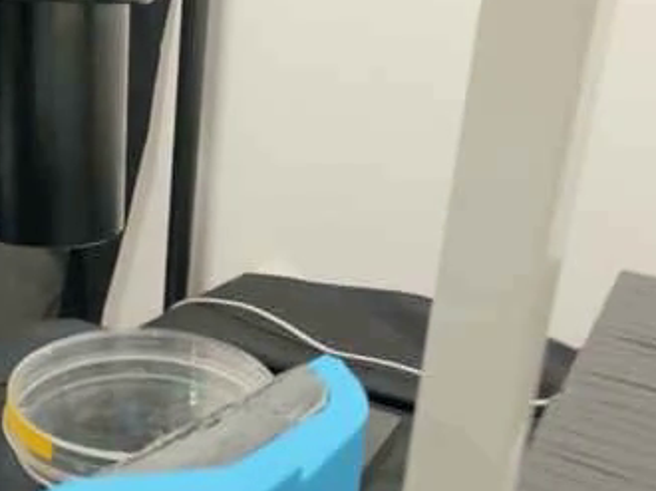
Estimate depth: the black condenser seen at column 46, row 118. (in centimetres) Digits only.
23.1
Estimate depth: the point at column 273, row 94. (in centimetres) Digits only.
92.3
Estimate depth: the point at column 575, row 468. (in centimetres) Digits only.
39.0
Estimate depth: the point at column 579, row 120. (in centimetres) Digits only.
18.7
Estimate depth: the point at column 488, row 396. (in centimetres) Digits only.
20.5
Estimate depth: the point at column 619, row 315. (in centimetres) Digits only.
58.7
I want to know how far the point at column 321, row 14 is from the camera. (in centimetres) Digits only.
88.7
